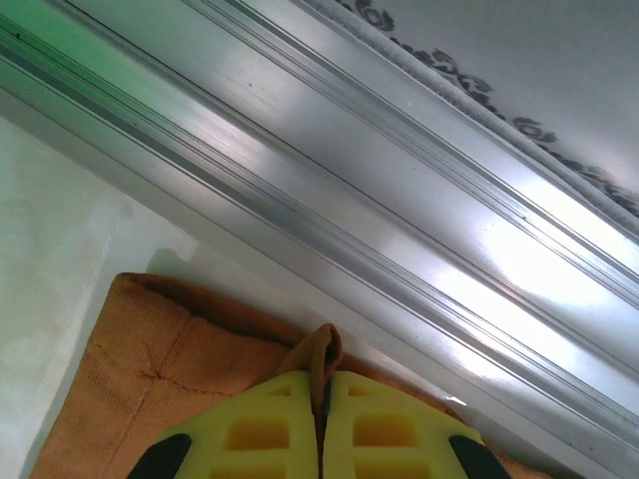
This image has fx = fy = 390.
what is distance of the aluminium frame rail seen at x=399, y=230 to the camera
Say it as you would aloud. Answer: four inches
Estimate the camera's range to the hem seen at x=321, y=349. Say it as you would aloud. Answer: three inches
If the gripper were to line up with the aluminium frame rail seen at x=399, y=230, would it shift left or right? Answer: right
